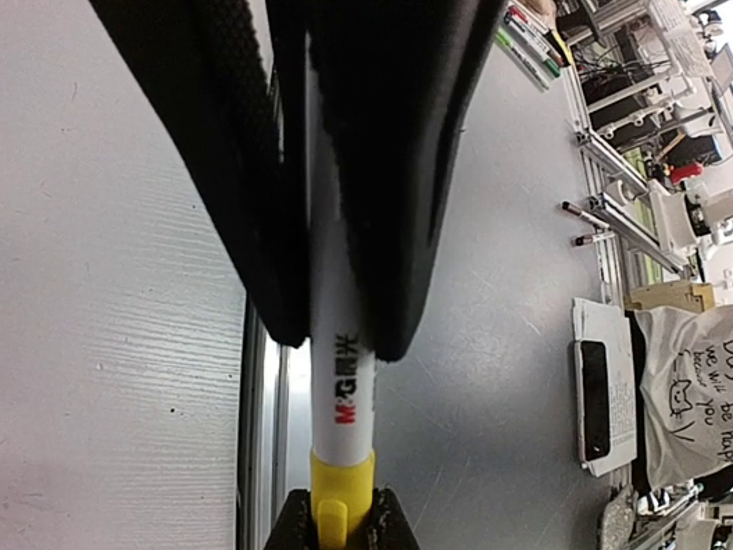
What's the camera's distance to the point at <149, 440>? 0.254 m
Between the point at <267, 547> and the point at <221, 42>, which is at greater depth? the point at <267, 547>
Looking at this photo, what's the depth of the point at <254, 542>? 0.270 m
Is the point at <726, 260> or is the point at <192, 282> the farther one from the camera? the point at <726, 260>
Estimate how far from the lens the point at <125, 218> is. 0.275 m
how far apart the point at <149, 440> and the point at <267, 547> 0.225 m
